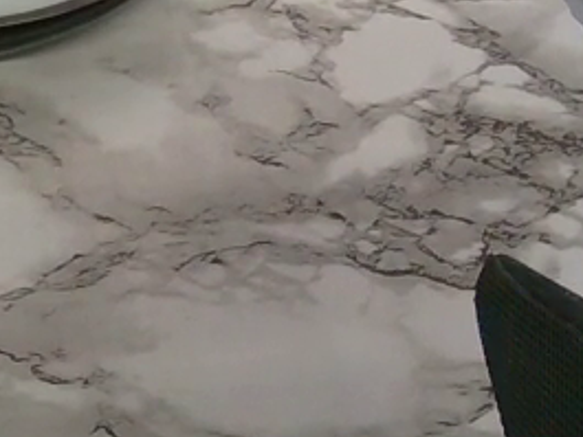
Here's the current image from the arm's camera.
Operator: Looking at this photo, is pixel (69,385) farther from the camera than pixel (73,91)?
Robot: no
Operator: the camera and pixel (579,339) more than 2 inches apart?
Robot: yes
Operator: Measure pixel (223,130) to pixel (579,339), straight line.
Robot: approximately 7.1 inches
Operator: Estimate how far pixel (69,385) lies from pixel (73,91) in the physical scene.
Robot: approximately 4.0 inches
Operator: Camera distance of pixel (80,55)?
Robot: approximately 11.4 inches
